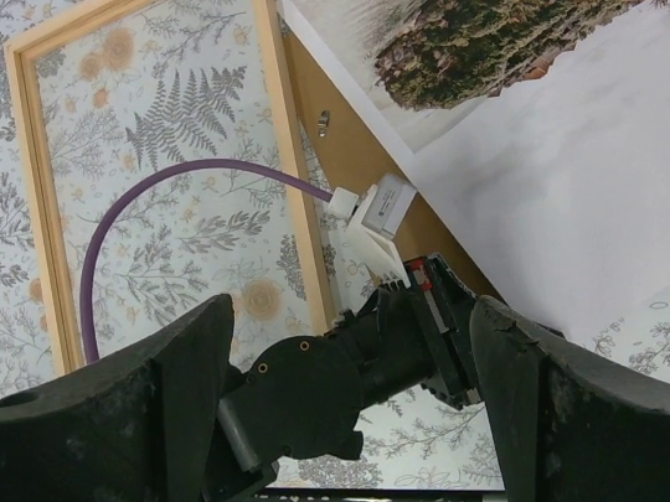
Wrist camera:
### Which is nearer to us in this shot, the spot at pixel column 499, row 153 or the small metal clip at pixel column 321, row 123?
The spot at pixel column 499, row 153

### distance from camera to the spot at pixel column 314, row 391?
~23 cm

### Estimate the distance from the camera to the spot at pixel column 570, row 60.
~36 cm

### How far off is the spot at pixel column 127, row 118 from whoever took this picture?
~52 cm

### camera to the spot at pixel column 659, row 347 distance pls
~34 cm

### Can you tell how far the spot at pixel column 20, row 336 is from the camera?
~60 cm

### If I'm looking through this camera, how far away is the spot at pixel column 10, row 73?
~56 cm

### How much is the distance from the small metal clip at pixel column 321, row 123 to the spot at pixel column 570, row 60?
~21 cm

